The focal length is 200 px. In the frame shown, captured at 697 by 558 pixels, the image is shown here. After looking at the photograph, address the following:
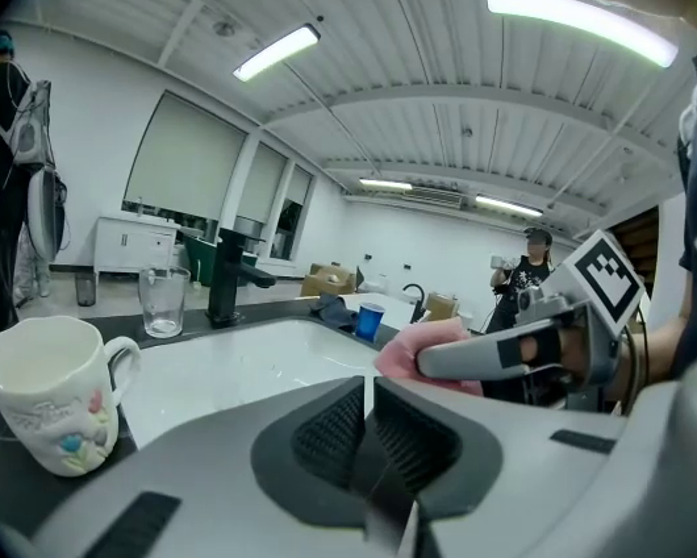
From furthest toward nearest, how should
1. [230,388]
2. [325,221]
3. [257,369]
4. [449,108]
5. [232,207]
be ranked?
[325,221] > [232,207] > [449,108] > [257,369] > [230,388]

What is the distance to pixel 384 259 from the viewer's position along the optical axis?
4.98 metres

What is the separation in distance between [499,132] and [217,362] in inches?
122.70

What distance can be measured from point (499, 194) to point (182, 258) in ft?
18.15

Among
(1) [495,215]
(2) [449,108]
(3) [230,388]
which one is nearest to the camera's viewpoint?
(3) [230,388]

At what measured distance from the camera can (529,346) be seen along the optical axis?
0.10 meters

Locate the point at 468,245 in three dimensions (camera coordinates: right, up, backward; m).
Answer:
(2.752, 0.788, -4.059)

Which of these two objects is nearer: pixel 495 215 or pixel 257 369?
pixel 257 369

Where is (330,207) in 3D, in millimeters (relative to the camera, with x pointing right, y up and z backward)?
(-475, 1861, -5003)

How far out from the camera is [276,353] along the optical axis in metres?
0.35

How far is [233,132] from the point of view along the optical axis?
275.3 cm

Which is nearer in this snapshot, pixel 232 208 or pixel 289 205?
pixel 232 208

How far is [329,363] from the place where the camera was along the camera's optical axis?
35.4 cm

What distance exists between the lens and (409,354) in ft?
0.47

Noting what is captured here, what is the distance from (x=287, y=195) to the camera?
4143 mm

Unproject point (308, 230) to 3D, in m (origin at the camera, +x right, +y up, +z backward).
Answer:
(-0.965, 1.147, -4.666)

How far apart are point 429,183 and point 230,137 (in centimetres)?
391.8

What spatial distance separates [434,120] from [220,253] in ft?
9.52

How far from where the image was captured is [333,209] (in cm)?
508.8

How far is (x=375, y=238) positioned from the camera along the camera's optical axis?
506.2cm

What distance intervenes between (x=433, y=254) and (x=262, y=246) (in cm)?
383.5

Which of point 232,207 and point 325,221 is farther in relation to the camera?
point 325,221

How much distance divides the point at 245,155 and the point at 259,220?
1.28 metres
